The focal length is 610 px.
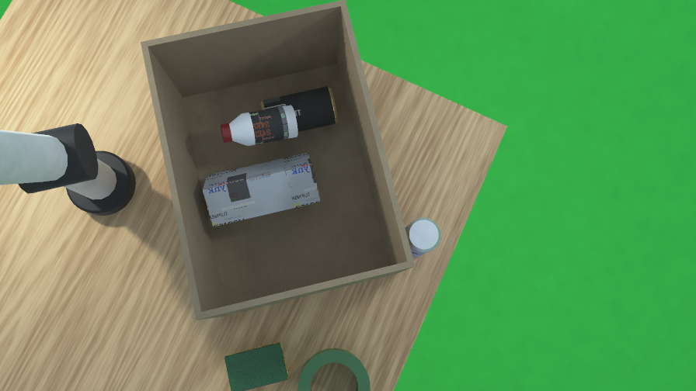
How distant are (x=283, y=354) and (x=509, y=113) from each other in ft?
3.735

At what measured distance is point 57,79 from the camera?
1.074 m

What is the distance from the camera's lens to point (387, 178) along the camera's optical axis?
841 millimetres

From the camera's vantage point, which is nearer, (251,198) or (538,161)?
(251,198)

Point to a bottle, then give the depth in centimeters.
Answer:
(261,126), 94.9 centimeters

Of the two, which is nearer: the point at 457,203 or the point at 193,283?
the point at 193,283

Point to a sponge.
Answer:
(256, 367)

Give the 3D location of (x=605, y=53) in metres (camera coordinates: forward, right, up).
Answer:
(1.863, 0.792, 0.436)

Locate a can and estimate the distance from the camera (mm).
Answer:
[422,236], 916 mm

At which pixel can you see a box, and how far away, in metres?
(260, 189), 0.951 metres

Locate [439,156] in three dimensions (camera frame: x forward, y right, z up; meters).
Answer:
(1.077, 0.162, 0.070)

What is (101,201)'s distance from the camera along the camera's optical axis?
100.5cm

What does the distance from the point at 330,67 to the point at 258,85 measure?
0.441 ft

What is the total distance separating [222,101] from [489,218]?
0.961 meters

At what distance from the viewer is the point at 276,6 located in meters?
1.848

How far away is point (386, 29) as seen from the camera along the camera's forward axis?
1849mm

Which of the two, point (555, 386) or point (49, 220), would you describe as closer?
point (49, 220)

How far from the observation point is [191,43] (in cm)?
88.5

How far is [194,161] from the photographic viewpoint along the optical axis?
1.037 metres

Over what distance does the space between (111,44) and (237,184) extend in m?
0.387

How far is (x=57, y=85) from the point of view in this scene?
1.072 metres
